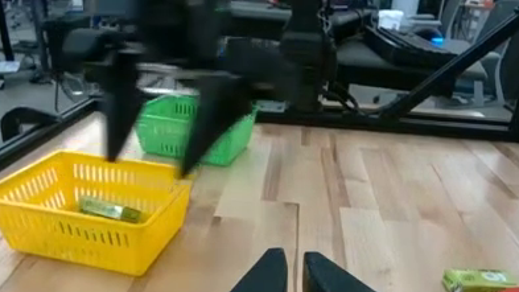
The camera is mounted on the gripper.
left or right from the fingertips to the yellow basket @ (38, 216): left
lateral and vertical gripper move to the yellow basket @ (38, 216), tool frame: left: 7.4 in, down: 3.1 in
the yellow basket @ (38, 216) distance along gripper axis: 8.7 in
